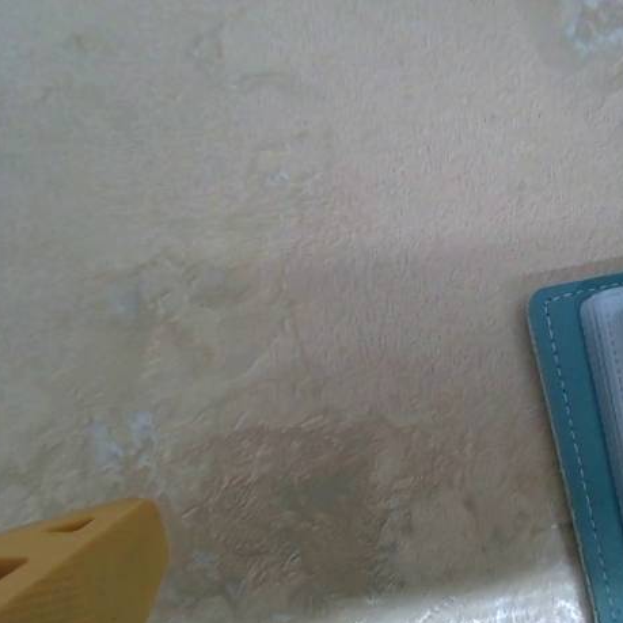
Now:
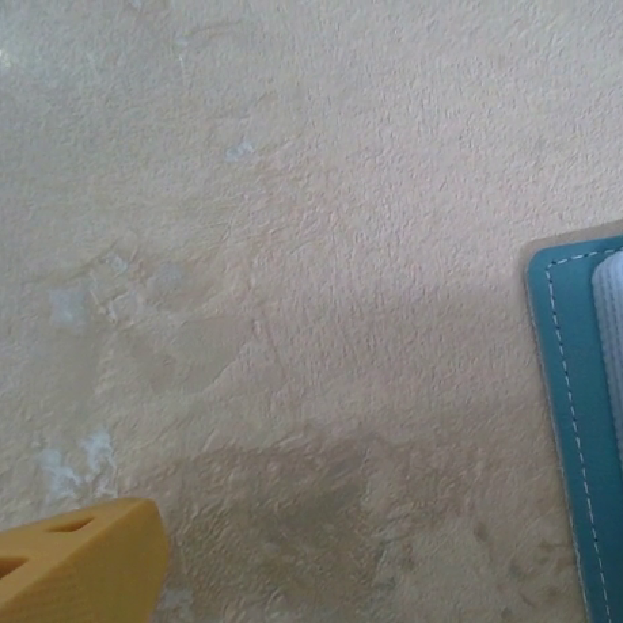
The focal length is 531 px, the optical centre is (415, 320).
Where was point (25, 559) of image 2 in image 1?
on the gripper
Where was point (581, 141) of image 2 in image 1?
[554, 185]
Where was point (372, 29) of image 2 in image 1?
[390, 86]
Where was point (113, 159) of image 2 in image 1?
[168, 178]
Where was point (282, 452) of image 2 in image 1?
[304, 432]
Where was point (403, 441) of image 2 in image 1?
[407, 424]
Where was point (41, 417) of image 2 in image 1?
[91, 397]
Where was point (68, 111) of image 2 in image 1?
[131, 137]
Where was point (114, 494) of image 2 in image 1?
[154, 466]
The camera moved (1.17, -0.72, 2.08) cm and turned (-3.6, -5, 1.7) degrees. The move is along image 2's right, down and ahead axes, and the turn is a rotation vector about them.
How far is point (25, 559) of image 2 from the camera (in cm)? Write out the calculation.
Same point in image 1: it moves with the camera, so can't triangulate
Depth: about 7.1 cm
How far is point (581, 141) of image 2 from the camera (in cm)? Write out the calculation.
Same point in image 1: (554, 185)
Lens distortion: small
Without the rotation = (554, 185) rotated by (3.6, 5, -1.7) degrees = (603, 140)
Shift in x = 603 - 581 = 22 px
Pixels from centre = 603 - 415 = 188 px
Depth = (focal length * move right - pixels from centre * move ahead) / shift = (531 * 1.17 - 188 * 2.08) / 22 = (621.27 - 391.04) / 22 = 230.23 / 22 = 10.5 cm
